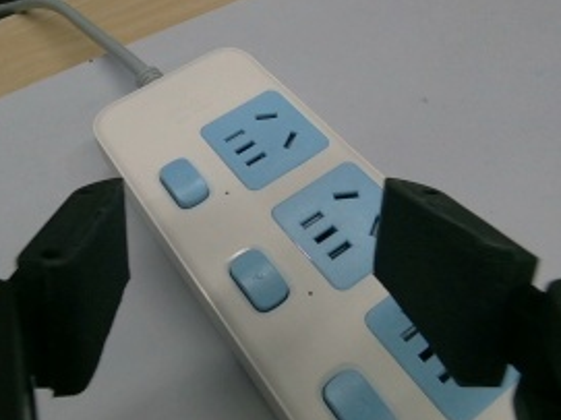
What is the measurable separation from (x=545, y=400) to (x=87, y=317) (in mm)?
71

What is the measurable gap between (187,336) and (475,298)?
0.100m

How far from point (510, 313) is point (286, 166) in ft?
0.287

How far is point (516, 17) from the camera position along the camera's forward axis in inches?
9.22

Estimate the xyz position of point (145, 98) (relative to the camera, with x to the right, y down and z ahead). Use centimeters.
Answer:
(-5.2, -4.3, 16.7)

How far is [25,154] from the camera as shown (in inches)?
7.39

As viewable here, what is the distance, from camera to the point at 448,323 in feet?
0.282

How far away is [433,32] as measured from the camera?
229 mm

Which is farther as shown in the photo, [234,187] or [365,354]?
[234,187]

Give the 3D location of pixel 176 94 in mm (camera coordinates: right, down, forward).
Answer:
(-40, -44, 168)

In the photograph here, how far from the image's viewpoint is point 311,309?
0.127 meters

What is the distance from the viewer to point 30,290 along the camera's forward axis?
0.068 meters

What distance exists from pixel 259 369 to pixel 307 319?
19mm

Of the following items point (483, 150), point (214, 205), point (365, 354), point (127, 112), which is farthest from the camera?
point (483, 150)

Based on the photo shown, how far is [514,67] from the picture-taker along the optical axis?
0.217 m

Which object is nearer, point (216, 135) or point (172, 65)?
point (216, 135)

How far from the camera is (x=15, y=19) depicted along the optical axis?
268mm

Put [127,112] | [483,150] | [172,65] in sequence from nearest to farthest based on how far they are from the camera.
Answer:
[127,112], [483,150], [172,65]

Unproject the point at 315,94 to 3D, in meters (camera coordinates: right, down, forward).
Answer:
(0.015, -0.053, 0.207)

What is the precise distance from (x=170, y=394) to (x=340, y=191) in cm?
8.5

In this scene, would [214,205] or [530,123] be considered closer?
[214,205]

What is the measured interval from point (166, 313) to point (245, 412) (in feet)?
0.138

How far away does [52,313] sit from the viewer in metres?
0.068
